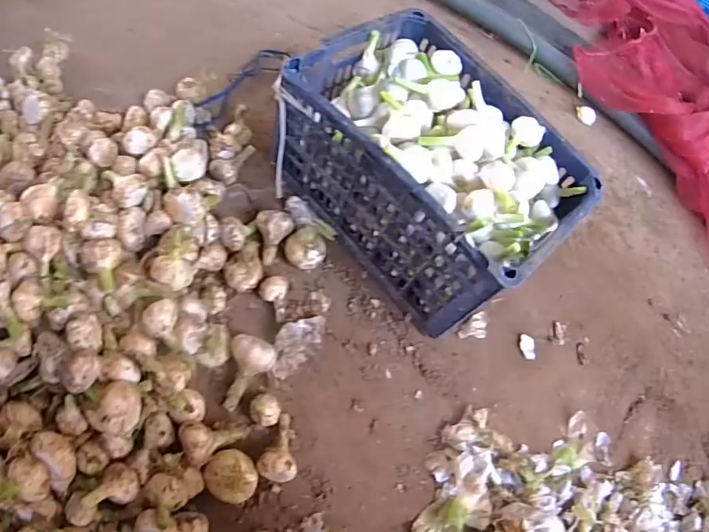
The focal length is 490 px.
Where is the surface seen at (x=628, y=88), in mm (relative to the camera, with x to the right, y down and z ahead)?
(664, -460, 1022)

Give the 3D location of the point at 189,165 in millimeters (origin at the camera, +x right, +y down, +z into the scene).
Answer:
(-252, -160, 719)

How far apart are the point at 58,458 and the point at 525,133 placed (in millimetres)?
791

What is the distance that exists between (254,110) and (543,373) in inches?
28.72

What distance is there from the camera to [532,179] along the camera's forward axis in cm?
67.2

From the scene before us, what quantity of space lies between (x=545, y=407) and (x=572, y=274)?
11.40 inches

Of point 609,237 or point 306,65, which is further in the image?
point 609,237

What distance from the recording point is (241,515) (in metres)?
0.622

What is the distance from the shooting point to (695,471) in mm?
793

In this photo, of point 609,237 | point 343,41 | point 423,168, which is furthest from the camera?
point 609,237

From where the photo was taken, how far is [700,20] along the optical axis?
1214 millimetres

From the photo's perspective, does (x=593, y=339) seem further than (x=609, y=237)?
No

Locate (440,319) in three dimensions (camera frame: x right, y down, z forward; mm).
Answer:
(131, 80, 741)

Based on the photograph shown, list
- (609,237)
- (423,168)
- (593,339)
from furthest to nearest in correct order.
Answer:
(609,237)
(593,339)
(423,168)

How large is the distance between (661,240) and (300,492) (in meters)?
0.992

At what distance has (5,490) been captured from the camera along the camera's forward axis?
1.333 ft

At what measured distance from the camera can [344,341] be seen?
0.767 metres

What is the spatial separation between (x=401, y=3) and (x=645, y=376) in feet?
3.437

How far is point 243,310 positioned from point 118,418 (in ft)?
0.926

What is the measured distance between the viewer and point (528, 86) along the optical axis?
3.717 ft

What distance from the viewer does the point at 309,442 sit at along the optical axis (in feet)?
2.270

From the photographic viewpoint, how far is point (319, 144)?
71.7 centimetres

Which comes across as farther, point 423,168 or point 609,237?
point 609,237
